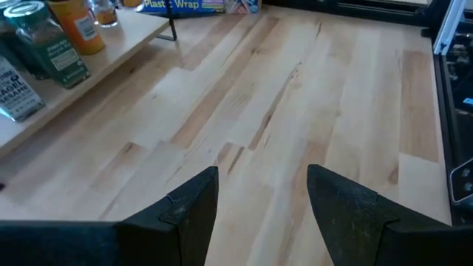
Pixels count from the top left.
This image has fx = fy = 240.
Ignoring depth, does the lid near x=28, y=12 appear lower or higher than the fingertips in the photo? Higher.
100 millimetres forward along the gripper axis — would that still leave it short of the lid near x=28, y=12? Yep.
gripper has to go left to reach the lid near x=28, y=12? Yep.
